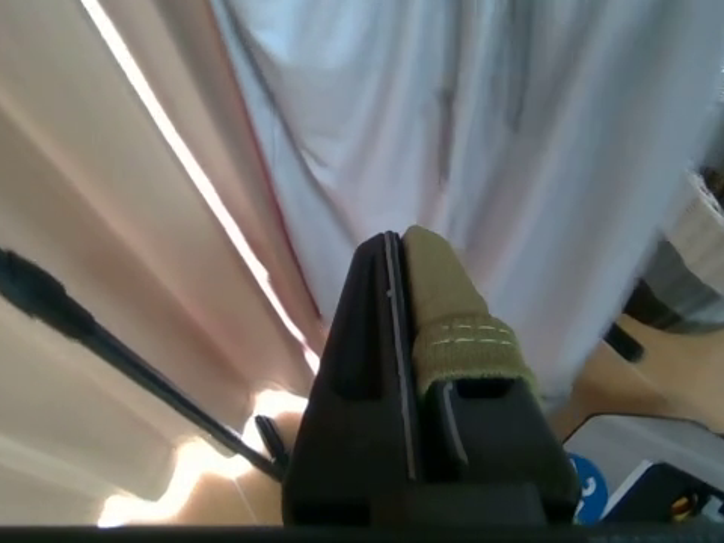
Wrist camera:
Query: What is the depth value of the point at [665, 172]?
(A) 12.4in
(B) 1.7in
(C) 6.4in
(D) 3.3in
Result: (A) 12.4in
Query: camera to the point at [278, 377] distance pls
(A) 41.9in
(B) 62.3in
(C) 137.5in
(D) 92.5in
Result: (A) 41.9in
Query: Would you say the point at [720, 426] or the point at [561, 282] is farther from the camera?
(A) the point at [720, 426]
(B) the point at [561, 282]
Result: (A) the point at [720, 426]
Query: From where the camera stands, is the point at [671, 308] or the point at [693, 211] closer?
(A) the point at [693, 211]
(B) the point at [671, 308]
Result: (A) the point at [693, 211]
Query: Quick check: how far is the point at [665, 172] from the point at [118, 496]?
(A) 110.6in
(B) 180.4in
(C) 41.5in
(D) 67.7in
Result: (C) 41.5in
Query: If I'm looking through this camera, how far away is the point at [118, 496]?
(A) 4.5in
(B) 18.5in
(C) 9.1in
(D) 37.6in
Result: (D) 37.6in
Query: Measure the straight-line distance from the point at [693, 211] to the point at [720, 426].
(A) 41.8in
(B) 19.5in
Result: (B) 19.5in
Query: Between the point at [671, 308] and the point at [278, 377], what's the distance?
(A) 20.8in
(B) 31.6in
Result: (B) 31.6in
